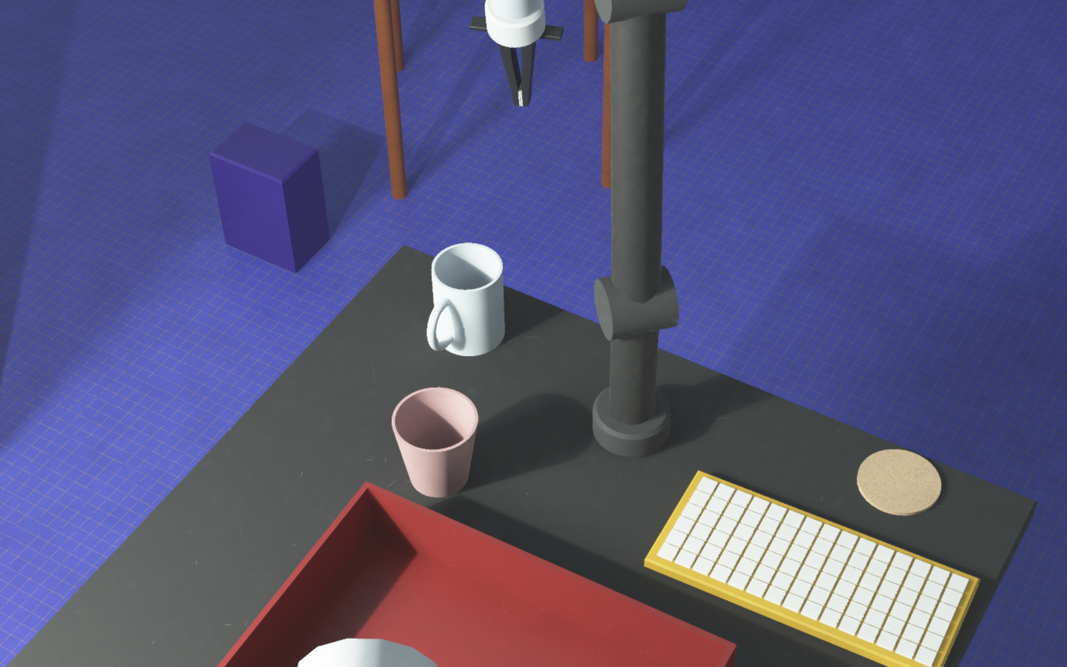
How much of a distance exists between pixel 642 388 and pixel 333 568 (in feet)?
1.180

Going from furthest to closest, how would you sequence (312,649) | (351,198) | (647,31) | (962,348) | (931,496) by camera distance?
(351,198)
(962,348)
(931,496)
(312,649)
(647,31)

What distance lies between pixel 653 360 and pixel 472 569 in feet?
0.911

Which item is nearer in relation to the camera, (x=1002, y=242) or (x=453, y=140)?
(x=1002, y=242)

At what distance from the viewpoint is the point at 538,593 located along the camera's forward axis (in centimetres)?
167.3

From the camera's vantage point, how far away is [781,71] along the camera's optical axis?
133.03 inches

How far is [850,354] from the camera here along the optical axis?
2.844 meters

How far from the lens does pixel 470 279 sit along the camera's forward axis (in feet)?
6.401

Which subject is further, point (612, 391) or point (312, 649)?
point (612, 391)

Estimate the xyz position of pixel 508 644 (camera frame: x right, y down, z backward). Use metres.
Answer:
(-0.024, 0.297, -1.661)

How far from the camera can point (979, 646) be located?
8.019 feet

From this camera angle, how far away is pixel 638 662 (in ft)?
5.394

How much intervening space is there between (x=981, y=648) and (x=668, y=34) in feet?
4.936

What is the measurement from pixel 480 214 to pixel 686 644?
5.235ft

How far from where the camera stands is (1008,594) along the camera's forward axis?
2505 mm

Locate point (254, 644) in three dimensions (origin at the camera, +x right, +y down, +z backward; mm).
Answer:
(-257, 286, -1601)

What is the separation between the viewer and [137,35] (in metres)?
3.491
